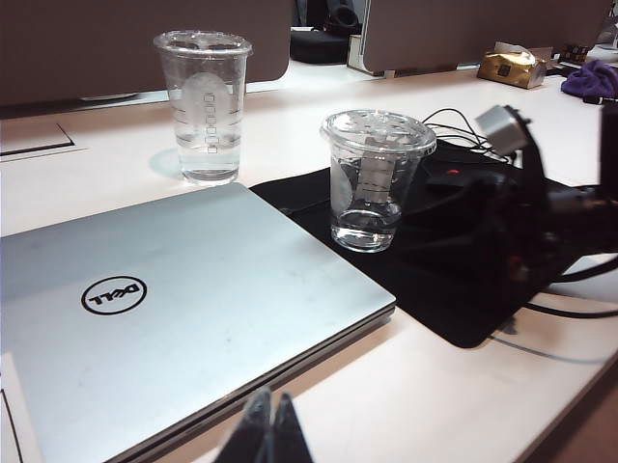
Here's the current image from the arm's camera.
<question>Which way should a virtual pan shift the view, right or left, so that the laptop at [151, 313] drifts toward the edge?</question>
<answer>Right.</answer>
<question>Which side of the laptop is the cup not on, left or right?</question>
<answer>Left.</answer>
